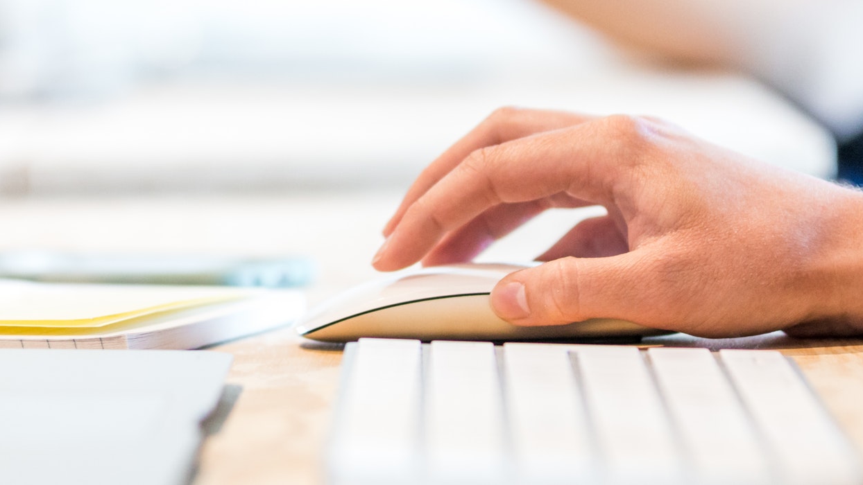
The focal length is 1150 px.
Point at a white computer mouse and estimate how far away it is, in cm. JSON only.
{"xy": [442, 311], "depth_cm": 33.8}
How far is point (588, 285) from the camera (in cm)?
32.2
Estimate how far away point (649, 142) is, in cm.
33.7
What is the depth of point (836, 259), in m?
0.334
